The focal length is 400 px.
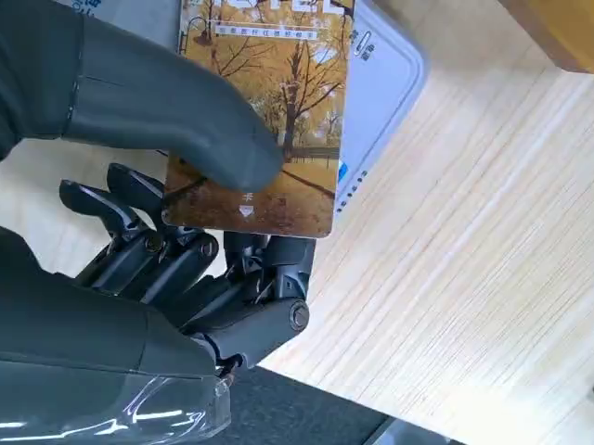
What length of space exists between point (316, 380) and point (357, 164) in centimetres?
13.9

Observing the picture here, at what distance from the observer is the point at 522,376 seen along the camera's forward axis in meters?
0.282

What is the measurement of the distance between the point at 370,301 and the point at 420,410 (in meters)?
0.103

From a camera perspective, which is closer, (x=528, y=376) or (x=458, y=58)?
(x=458, y=58)

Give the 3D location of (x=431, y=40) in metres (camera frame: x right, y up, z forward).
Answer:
(0.058, 0.080, 0.179)

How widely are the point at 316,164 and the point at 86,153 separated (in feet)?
0.353

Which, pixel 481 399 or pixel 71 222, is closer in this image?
pixel 71 222

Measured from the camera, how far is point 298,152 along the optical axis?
11.7 centimetres

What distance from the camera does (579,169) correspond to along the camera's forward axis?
224mm

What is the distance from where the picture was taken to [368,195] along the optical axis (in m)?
0.200

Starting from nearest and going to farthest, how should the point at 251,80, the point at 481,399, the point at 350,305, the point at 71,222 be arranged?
the point at 251,80 → the point at 71,222 → the point at 350,305 → the point at 481,399

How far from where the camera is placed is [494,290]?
0.803 feet

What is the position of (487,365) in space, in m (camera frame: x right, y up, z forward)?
(0.125, -0.094, 0.269)

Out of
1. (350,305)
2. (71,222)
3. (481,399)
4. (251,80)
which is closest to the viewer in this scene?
(251,80)

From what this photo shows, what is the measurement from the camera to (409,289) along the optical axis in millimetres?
228

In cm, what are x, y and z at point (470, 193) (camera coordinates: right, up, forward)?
(8.9, 1.5, 21.3)

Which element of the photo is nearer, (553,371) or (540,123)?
(540,123)

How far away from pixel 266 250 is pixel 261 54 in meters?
0.060

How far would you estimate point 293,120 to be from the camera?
0.117 metres

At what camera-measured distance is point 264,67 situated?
0.117 meters

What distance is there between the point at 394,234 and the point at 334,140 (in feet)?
0.349

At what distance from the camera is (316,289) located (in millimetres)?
212

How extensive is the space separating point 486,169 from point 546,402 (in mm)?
201
